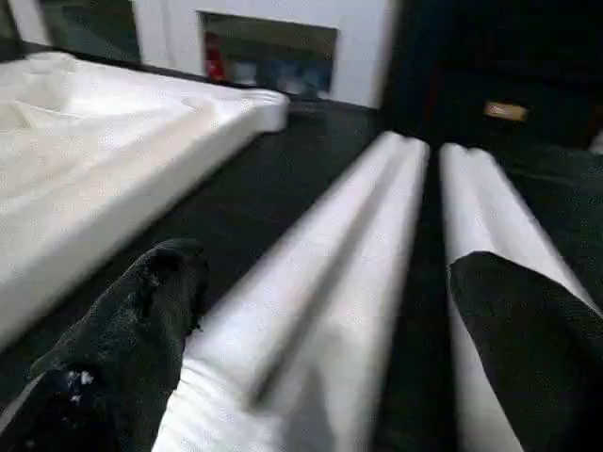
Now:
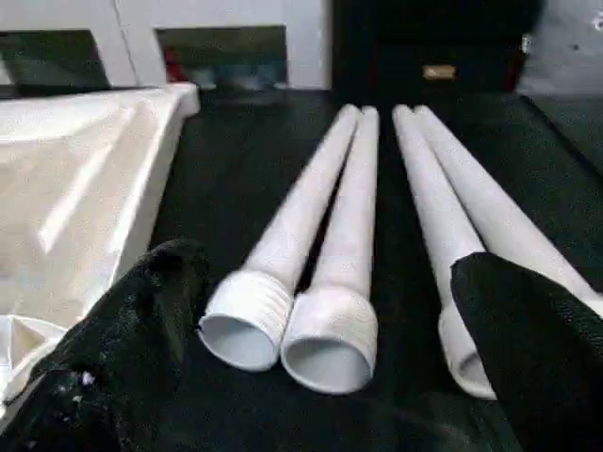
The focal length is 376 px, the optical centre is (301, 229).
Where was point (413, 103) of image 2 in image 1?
[468, 143]
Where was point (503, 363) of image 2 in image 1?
on the gripper
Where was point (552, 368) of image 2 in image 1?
on the gripper
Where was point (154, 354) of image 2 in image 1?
on the gripper
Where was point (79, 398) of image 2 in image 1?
on the gripper
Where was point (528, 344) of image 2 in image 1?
on the gripper
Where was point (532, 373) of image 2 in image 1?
on the gripper
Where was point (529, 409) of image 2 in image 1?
on the gripper
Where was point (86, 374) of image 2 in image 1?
on the gripper
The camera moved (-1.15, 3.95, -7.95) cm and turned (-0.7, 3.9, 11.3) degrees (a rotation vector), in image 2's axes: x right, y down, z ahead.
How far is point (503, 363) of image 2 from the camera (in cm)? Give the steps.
Same point in image 1: it moves with the camera, so can't triangulate
Estimated depth: about 7.9 cm
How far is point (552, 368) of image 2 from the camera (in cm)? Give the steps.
Same point in image 1: it moves with the camera, so can't triangulate
Estimated depth: about 6.7 cm
